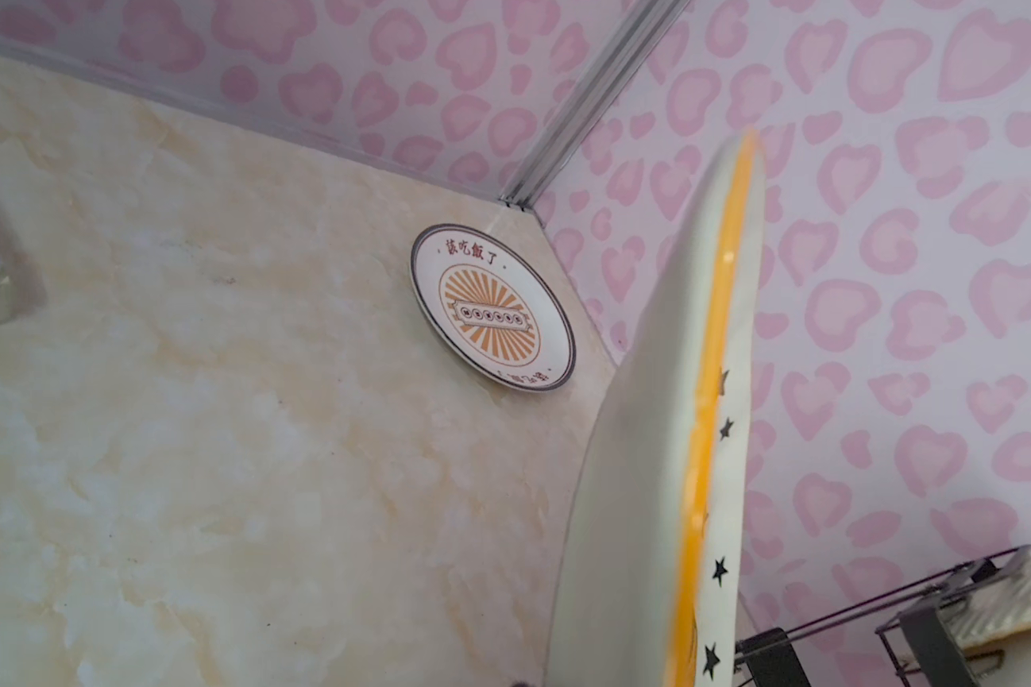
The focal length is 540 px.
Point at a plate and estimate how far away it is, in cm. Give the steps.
Position in the image: (488, 304)
Edge pixels: (419, 236), (564, 381)
Size in pixels = √((564 − 419)² + (381 − 236)²) = 205 px
Real size ≈ 20.0 cm
Depth = focal length × real size / size in pixels = 540 × 20.0 / 205 = 52.7 cm
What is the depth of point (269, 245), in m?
0.42
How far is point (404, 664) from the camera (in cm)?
32.7
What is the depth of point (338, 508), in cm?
34.9
